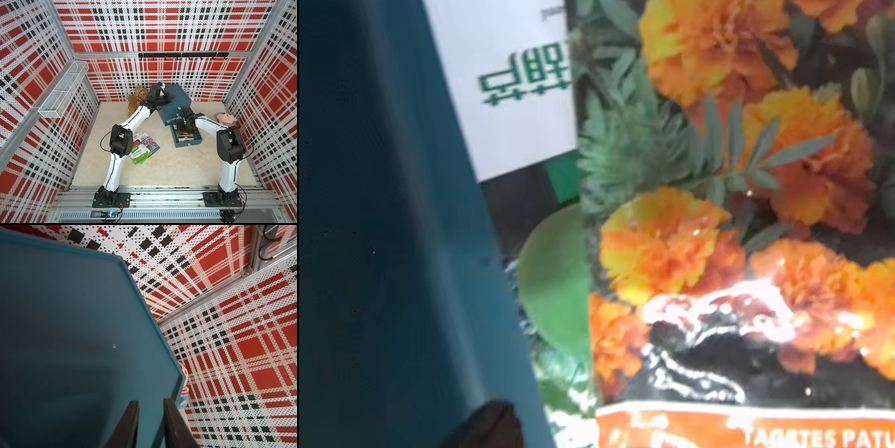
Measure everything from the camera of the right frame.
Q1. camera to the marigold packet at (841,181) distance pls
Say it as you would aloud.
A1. ten centimetres

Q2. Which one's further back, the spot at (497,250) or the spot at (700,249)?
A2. the spot at (497,250)

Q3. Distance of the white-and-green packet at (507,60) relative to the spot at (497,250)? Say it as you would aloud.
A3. four centimetres

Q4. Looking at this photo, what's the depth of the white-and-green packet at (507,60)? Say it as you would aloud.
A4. twelve centimetres

